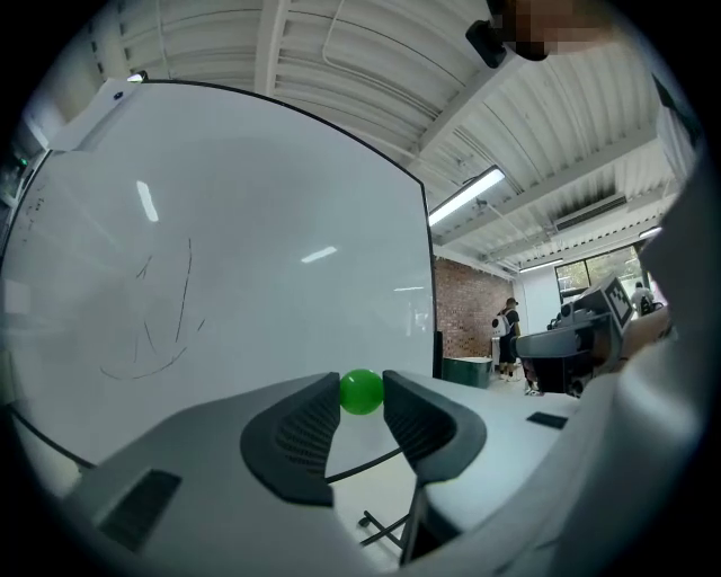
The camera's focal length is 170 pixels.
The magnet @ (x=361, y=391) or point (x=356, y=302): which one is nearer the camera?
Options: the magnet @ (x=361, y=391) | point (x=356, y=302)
the magnet @ (x=361, y=391)
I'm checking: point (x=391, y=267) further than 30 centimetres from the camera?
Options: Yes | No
Yes
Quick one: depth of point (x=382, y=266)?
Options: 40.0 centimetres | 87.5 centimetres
40.0 centimetres
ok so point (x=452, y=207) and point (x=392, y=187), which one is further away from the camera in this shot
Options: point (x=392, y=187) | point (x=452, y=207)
point (x=452, y=207)
